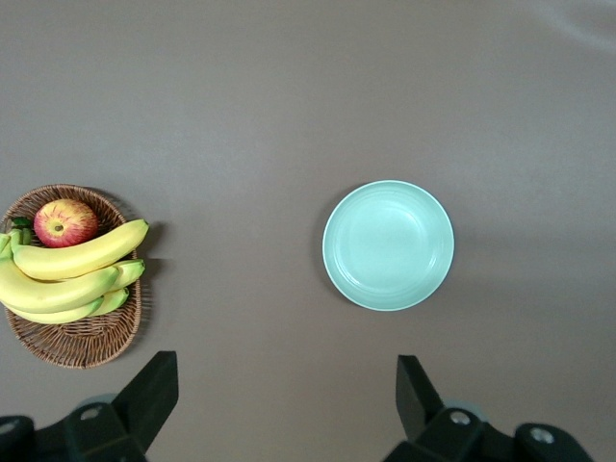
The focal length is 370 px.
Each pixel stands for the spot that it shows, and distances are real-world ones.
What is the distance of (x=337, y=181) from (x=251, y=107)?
6.72 inches

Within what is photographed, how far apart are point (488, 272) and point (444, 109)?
0.266 metres

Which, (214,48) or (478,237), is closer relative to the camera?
(214,48)

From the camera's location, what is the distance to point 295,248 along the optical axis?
58.5 centimetres

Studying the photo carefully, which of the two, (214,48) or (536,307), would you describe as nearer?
(214,48)

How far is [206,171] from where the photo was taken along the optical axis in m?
0.570

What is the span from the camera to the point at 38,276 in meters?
0.494

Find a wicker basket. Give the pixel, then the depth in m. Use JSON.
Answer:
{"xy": [77, 342], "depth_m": 0.584}

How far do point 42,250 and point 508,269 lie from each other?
0.685 meters

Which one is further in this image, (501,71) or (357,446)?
(357,446)

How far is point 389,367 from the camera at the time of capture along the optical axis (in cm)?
60.7

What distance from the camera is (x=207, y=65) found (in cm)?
55.3

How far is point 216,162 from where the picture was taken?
1.866ft

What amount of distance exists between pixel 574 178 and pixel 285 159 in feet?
1.485

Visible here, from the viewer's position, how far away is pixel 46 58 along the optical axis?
548 millimetres

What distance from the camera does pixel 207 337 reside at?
598 millimetres

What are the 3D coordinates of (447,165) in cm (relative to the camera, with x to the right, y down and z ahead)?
(21.0, -10.8, 57.5)

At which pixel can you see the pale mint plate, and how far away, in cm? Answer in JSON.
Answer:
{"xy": [388, 245], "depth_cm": 58.3}

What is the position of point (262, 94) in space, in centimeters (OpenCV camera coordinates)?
(-7.3, -21.1, 55.9)
